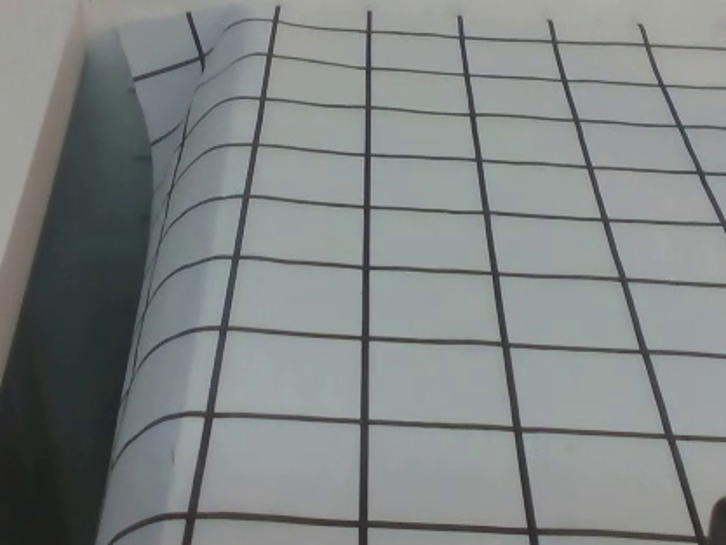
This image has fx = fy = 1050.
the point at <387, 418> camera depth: 348 millimetres
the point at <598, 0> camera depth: 605 millimetres
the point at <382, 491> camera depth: 323 millimetres
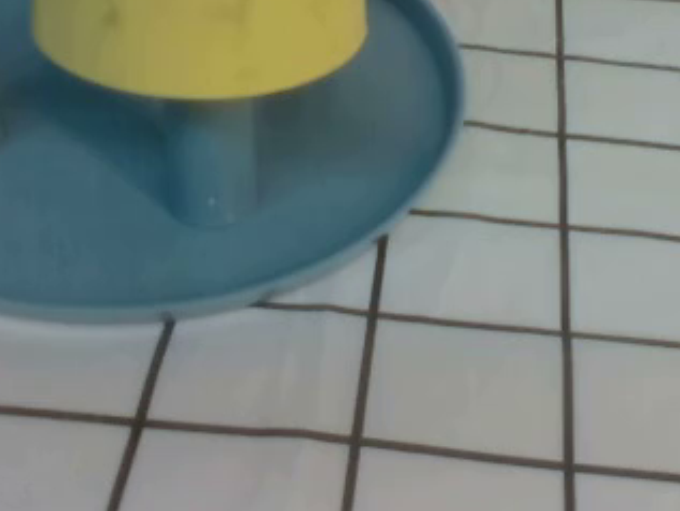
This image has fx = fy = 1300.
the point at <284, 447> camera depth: 297 millimetres
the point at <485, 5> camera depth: 429 millimetres
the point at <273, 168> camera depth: 362 millimetres
